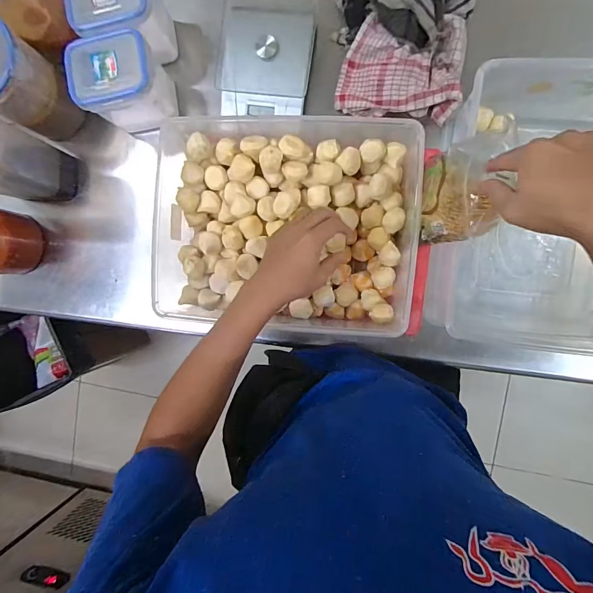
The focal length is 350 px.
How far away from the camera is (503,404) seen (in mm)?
1311

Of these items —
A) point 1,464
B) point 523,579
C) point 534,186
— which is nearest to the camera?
point 523,579

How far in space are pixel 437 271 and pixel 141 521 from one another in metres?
0.50

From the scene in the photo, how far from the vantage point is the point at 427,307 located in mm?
574

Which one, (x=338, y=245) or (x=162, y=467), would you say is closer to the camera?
(x=162, y=467)

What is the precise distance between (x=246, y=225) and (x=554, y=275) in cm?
47.6

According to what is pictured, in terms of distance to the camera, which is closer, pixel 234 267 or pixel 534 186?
pixel 534 186

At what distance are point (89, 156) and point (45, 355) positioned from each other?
33.95 inches

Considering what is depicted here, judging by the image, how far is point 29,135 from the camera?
588 mm

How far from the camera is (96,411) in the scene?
1648mm

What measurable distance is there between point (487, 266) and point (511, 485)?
111.0 cm

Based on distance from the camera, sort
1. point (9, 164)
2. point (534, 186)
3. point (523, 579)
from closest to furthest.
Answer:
point (523, 579) < point (534, 186) < point (9, 164)

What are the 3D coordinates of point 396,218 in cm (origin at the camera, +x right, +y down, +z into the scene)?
(14.0, -10.8, 49.3)

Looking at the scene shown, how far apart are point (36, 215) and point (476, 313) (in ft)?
2.58

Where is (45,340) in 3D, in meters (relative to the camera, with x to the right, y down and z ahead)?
(-0.861, 0.150, 1.209)

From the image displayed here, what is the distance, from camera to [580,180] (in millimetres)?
265

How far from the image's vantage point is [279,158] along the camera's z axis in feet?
1.61

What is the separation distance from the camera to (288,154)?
0.50 metres

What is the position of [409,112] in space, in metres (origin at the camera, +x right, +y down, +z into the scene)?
(0.181, -0.294, 0.564)

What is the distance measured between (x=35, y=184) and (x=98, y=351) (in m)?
0.85

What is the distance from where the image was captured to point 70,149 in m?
0.65

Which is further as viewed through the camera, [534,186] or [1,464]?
[1,464]

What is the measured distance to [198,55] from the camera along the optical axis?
0.67 metres
